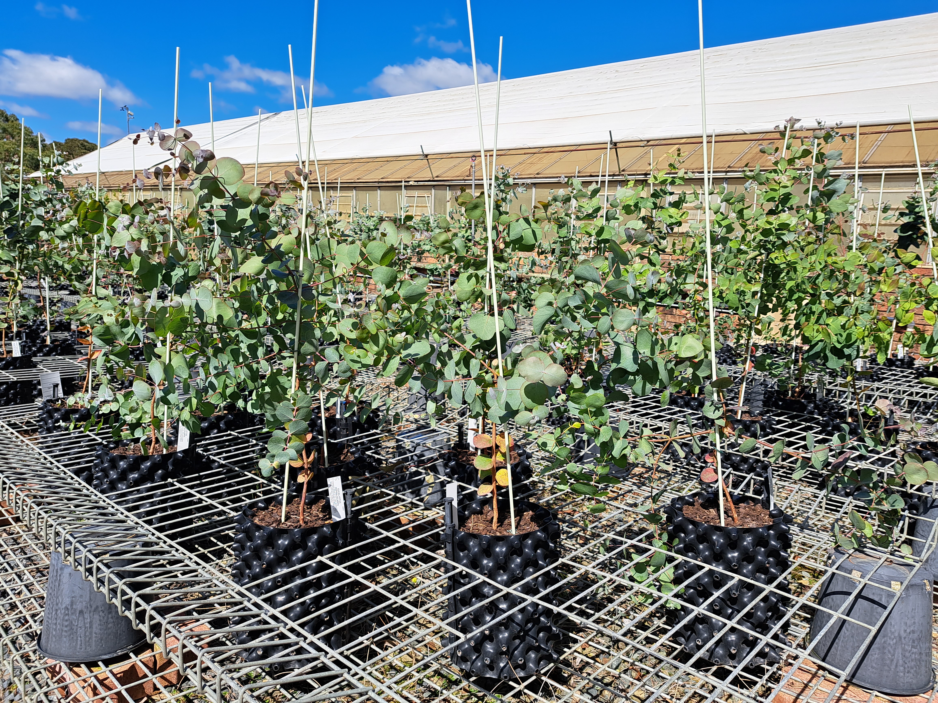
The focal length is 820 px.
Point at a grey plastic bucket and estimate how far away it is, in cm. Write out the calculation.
Position in the image: (82, 619)
Endpoints: (49, 559), (112, 656)
Size in the image = sqrt((112 - 49)^2 + (656 - 559)^2) = 116 px
Physical size ≈ 22.9 cm
Distance = focal length * physical size / size in the image = 820 * 22.9 / 116 = 161.9 cm
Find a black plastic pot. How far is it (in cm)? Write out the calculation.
Position in the image: (492, 619)
Endpoints: (504, 504), (504, 679)
Size in the image = 679 - 504 = 175 px
Physical size ≈ 32.2 cm
Distance = focal length * physical size / size in the image = 820 * 32.2 / 175 = 150.9 cm
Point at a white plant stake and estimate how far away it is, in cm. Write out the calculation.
Position in the image: (489, 221)
Endpoints: (470, 0), (511, 532)
Size in the image = sqrt((511 - 470)^2 + (532 - 0)^2) = 534 px
Physical size ≈ 99.7 cm
Distance = focal length * physical size / size in the image = 820 * 99.7 / 534 = 153.1 cm
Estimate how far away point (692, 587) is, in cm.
159.5
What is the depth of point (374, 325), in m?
1.548
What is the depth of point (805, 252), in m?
2.412
